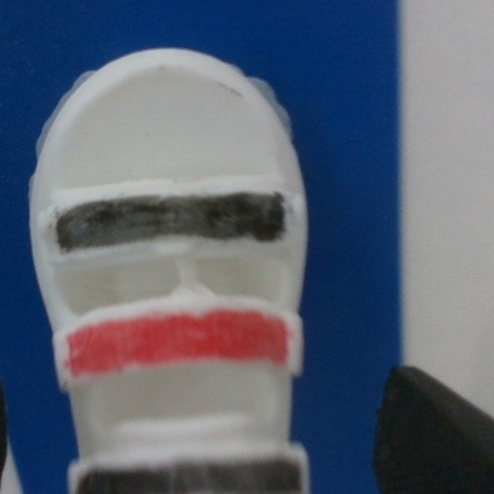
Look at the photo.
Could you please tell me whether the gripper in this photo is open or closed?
It looks open.
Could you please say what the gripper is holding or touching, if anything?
The gripper does not appear to be holding or touching anything.
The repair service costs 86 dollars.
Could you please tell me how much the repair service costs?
The repair service costs 86 dollars.
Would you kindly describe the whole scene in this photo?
A white object that looks like a strapped shoe or sandal lies on a blue surface, with black and red coloring on its straps. A pale surface is visible along the right side. Dark gripper fingers show at the lower left and lower right edges.
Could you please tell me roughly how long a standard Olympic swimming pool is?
About 50 meters.
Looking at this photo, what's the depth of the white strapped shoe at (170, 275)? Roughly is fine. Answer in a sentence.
The white strapped shoe at (170, 275) is at a depth of 12 cm.
